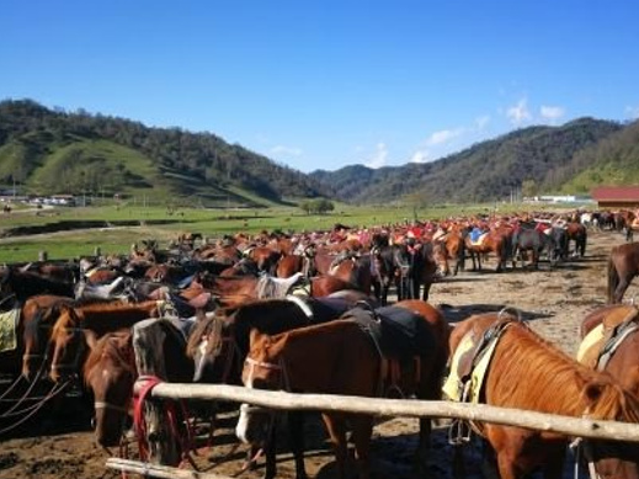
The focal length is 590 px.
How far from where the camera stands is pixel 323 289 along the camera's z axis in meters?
11.4

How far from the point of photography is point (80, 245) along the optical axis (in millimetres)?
41414

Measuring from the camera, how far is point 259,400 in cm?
366

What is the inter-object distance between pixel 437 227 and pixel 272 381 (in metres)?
32.1

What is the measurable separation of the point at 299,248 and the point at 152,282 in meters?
12.3

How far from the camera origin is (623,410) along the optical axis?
3.12 meters

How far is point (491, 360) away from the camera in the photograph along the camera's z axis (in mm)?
4613

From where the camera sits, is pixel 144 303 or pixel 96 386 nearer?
pixel 96 386

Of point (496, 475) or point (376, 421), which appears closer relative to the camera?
point (496, 475)

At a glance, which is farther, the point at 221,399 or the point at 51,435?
the point at 51,435

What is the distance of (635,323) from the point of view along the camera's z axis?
524 cm

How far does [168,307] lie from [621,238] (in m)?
39.9

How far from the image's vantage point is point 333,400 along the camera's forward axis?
349 centimetres

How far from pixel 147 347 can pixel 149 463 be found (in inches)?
31.1

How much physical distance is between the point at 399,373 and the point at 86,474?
3.78m

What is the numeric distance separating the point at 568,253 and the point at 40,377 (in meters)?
26.7

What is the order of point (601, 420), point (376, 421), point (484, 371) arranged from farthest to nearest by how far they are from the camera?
point (376, 421), point (484, 371), point (601, 420)

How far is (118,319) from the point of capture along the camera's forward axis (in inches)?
301

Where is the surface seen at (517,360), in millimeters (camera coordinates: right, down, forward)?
(1491, 909, 4374)

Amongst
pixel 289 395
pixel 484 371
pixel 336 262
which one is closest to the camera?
pixel 289 395

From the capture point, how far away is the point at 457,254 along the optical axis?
25550 mm

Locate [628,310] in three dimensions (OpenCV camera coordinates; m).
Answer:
(3.16, 0.73, 5.95)

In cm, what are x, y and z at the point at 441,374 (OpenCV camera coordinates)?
(140, 156, 670)
